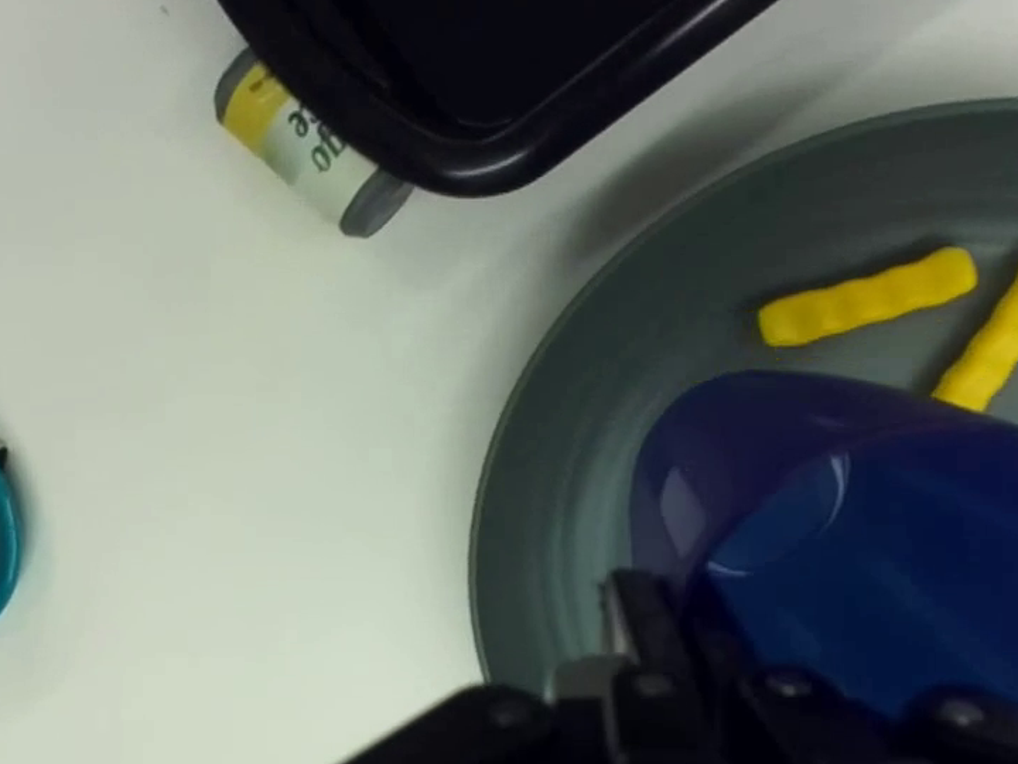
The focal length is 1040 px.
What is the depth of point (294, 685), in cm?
36.2
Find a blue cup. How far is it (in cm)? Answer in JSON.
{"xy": [908, 542], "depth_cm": 20.3}
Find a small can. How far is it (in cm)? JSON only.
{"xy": [330, 174], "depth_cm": 27.6}
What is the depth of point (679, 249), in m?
0.26
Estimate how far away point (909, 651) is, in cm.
19.5
